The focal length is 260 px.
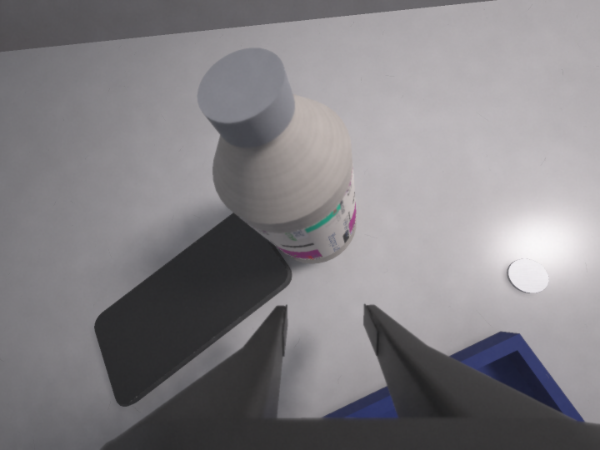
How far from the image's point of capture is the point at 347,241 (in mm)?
184

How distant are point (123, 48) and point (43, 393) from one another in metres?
0.39

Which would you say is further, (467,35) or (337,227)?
(467,35)

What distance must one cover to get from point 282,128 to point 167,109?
10.23 inches

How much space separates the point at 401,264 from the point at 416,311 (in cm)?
3.1

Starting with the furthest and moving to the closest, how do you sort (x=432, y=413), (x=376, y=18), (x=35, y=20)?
(x=35, y=20) → (x=376, y=18) → (x=432, y=413)

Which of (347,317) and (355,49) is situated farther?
(355,49)

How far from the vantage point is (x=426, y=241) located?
0.607ft

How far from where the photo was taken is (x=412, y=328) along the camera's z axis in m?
0.17

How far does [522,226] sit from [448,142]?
0.257 feet

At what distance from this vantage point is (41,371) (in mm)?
220

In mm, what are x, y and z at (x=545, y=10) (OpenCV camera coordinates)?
(206, -180, 222)

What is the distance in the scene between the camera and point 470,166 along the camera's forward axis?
7.67 inches

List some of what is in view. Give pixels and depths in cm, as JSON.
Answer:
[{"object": "bottle", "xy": [280, 157], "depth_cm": 9.6}, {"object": "coin", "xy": [527, 276], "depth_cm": 16.3}, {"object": "phone", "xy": [187, 307], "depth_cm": 20.0}]

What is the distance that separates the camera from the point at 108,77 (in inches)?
13.03

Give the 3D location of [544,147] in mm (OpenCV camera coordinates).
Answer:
(173, -55, 187)

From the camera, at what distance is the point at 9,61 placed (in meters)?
0.40

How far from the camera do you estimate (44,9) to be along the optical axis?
1.367 feet
